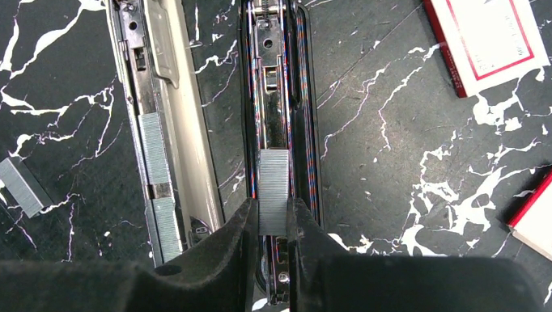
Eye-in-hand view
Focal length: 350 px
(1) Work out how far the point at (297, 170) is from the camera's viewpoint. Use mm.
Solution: About 169 mm.
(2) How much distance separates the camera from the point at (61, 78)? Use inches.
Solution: It's roughly 8.1 in from the lens.
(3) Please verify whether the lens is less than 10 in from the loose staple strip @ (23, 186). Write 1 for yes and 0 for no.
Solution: 1
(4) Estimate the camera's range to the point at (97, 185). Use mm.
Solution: Looks like 208 mm.
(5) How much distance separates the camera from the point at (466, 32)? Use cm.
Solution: It's about 15.9 cm away.
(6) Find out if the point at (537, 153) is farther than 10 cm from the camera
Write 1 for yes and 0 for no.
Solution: 1
